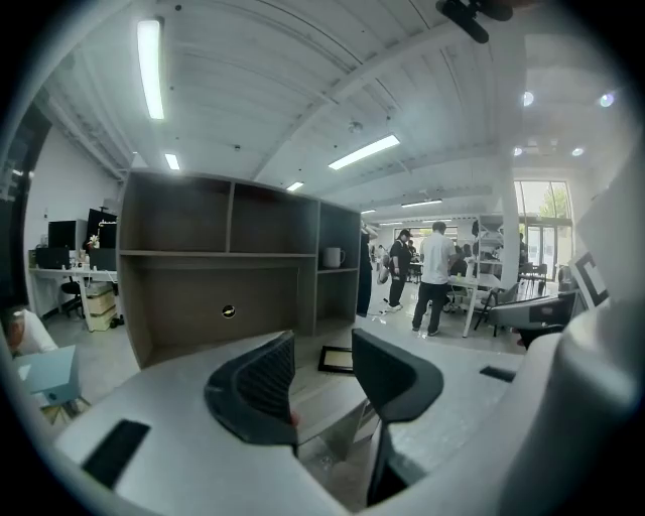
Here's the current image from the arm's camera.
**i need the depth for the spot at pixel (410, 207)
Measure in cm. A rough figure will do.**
Looks like 437 centimetres.

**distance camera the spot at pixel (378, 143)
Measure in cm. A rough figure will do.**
The spot at pixel (378, 143) sits about 166 centimetres away.

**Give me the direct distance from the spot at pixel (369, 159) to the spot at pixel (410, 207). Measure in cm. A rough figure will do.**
Straight line: 250 centimetres.

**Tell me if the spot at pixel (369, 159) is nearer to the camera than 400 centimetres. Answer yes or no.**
Yes

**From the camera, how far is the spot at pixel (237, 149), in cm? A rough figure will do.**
Somewhere near 233 centimetres.

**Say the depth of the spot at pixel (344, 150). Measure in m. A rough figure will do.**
The spot at pixel (344, 150) sits about 2.50 metres away.

